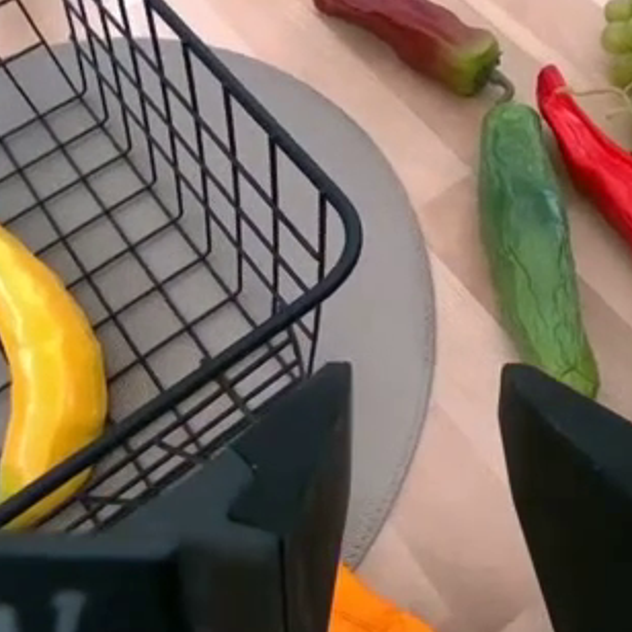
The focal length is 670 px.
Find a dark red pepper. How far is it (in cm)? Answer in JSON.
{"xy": [450, 50], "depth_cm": 35.5}
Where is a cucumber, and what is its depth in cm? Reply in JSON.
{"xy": [524, 214], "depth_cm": 30.0}
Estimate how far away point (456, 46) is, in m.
0.354
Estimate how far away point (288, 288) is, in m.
0.325
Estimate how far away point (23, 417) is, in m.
0.249
